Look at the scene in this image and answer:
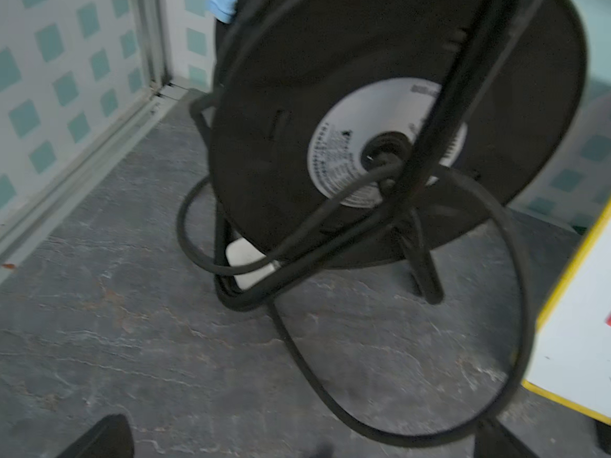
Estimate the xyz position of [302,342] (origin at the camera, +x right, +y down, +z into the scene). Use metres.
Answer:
(-0.003, 0.097, 0.318)

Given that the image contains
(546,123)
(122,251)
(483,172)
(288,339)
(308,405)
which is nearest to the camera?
(546,123)

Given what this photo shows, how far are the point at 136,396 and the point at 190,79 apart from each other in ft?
1.443

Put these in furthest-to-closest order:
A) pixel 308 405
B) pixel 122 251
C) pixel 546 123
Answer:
pixel 122 251
pixel 308 405
pixel 546 123

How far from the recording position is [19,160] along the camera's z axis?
370 mm

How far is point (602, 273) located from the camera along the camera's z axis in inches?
10.81

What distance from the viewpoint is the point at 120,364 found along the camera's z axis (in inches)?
10.90

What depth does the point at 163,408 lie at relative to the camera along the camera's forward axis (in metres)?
0.264

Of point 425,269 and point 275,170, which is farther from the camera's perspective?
point 425,269

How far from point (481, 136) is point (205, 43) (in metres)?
0.416

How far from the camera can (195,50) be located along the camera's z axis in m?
0.513

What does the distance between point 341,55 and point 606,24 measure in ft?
1.169

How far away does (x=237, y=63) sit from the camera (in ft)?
0.555

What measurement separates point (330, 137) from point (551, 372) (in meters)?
0.266

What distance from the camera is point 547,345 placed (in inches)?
11.58

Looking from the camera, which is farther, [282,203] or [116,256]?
[116,256]

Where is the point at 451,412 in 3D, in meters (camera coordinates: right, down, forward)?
(0.127, 0.150, 0.307)

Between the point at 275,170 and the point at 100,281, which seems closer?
the point at 275,170

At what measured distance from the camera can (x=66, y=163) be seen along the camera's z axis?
1.424 feet

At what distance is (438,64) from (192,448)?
0.936 feet

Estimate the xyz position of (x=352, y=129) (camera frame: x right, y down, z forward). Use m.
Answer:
(0.029, -0.057, 0.222)

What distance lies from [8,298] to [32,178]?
16.1cm

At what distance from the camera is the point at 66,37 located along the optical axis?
0.383 m
